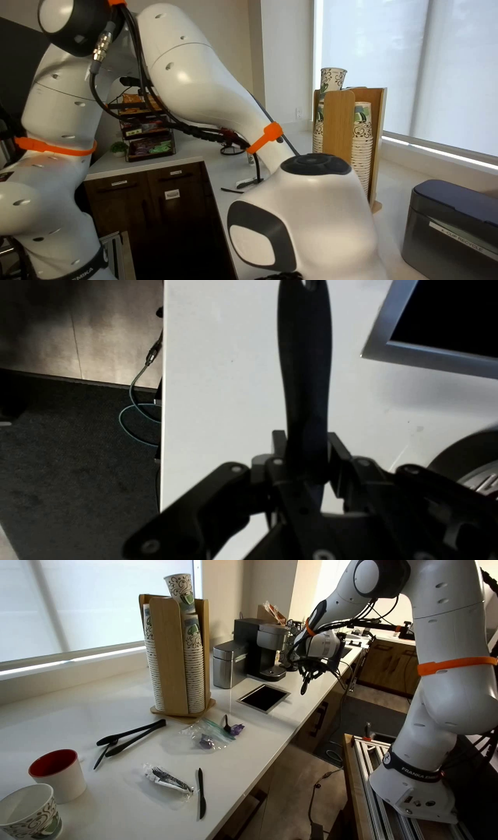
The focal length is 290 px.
Query: How far does the surface at (296, 343) lie from the point of view of this shot (centimeters)?
Result: 12.7 centimetres
Query: How far does the spoon @ (305, 365) lie from the point of view of this shot (centimeters)?
Result: 13.0 centimetres
Query: How far does the counter @ (221, 396) lie from the point of view of this shot (centimeters)?
Result: 24.2 centimetres
Query: How far does the surface at (453, 431) lie from the point of view of this shot (centimeters)?
Result: 29.2 centimetres
Query: How far does the surface at (3, 331) lie from the point of view of this shot (centimeters)?
Result: 99.1 centimetres
Query: How far does the surface at (166, 292) lie from the point of view of this shot (centimeters)?
Result: 19.1 centimetres
Query: From this vantage point, how far off is the surface at (7, 518) (centimeters)?
Result: 153.6 centimetres
